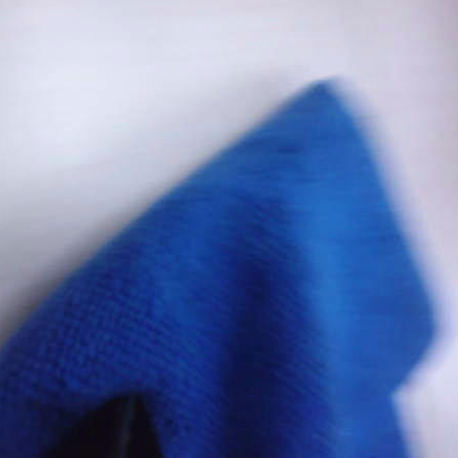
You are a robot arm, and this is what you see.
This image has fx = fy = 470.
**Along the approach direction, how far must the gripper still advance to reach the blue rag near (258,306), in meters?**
0.048 m

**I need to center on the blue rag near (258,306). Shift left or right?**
right

